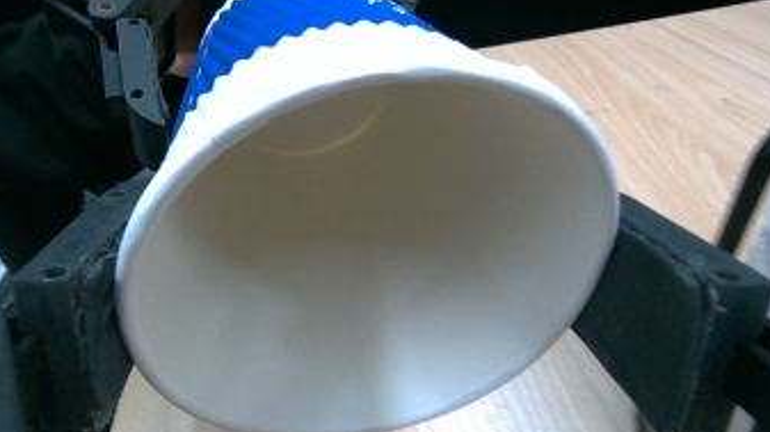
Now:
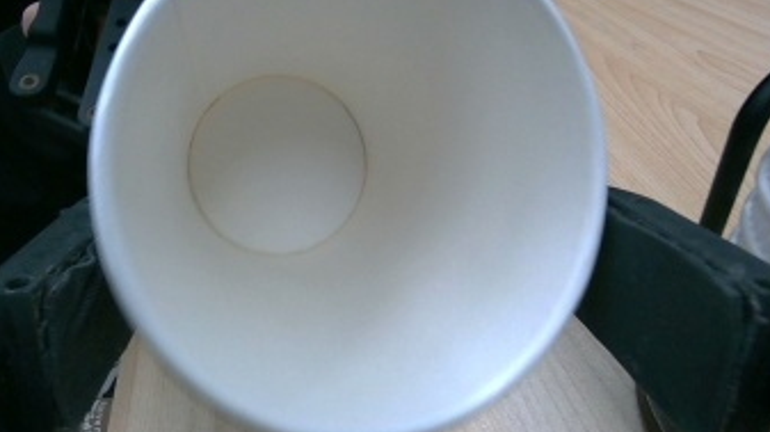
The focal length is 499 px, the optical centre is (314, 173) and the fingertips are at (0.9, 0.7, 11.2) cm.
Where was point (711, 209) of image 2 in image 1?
[721, 241]
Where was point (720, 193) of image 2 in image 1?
[729, 229]
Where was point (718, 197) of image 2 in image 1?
[727, 233]
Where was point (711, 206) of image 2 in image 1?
[721, 239]
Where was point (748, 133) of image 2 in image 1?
[758, 175]
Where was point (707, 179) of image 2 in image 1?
[718, 219]
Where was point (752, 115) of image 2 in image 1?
[768, 154]
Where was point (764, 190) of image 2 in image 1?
out of view
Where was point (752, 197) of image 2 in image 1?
[765, 233]
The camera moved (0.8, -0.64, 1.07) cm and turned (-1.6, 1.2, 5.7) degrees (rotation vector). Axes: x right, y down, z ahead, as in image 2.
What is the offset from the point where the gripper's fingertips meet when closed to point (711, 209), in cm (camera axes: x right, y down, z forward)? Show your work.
In image 1: (721, 241)
Lens distortion: small
Without the rotation = (721, 241) rotated by (1.6, -1.2, -5.7) degrees = (707, 186)
Disparity in y = 186 - 209 = -23 px
Pixels from centre = 186 - 173 = 13 px
Depth = (focal length * move down - pixels from centre * move ahead) / disparity = (499 * (-0.64) - 13 * 1.07) / (-23) = (-319.36 - 13.91) / (-23) = -333.27 / (-23) = 14.5 cm
Right of the camera ≈ 11.7 cm
Down from the camera ≈ 1.1 cm
Offset = (right, down, depth) - fingertips = (11.7, 1.1, 14.5) - (0.9, 0.7, 11.2) = (10.8, 0.4, 3.3) cm
Between the fingers? no
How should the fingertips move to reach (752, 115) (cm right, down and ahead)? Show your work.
In image 1: (768, 154)
Lens distortion: small
Without the rotation = (768, 154) rotated by (1.6, -1.2, -5.7) degrees = (746, 97)
Disparity in y = 97 - 115 = -18 px
Pixels from centre = 97 - 173 = -76 px
Depth = (focal length * move down - pixels from centre * move ahead) / disparity = (499 * (-0.64) - (-76) * 1.07) / (-18) = (-319.36 - (-81.32)) / (-18) = -238.04 / (-18) = 13.2 cm
Right of the camera = (x - centre x) * depth / focal length = (752 - 314) * 13.2 / 499 = 11.6 cm
Down from the camera = (y - centre y) * depth / focal length = (115 - 173) * 13.2 / 499 = -1.5 cm
Offset = (right, down, depth) - fingertips = (11.6, -1.5, 13.2) - (0.9, 0.7, 11.2) = (10.7, -2.2, 2.0) cm
Between the fingers? no
